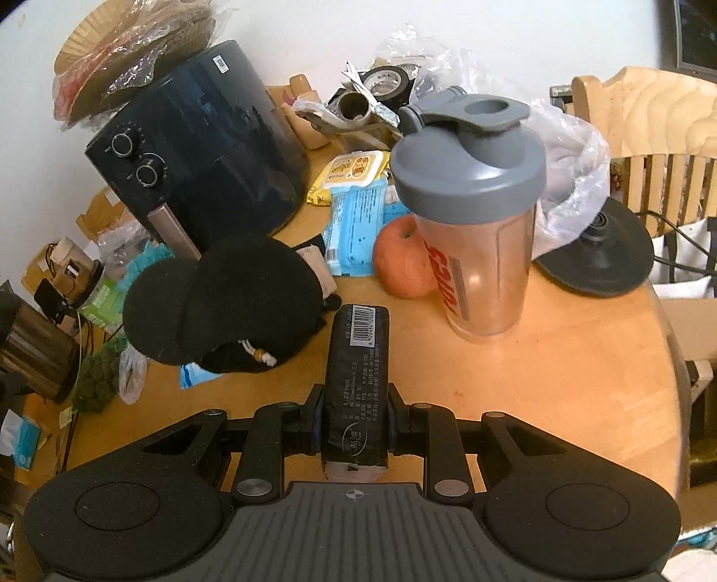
**Question:** How far does the black knit hat near (252, 292) sit from the apple near (402, 265)? Measure in inches. No need to be exact.
**Answer:** 5 inches.

**Question:** Would you say the dark tissue pack is wider than 2 inches?
**Answer:** No.

**Question:** Out of the dark tissue pack and the black knit hat, which is closer in?
**Answer:** The dark tissue pack.

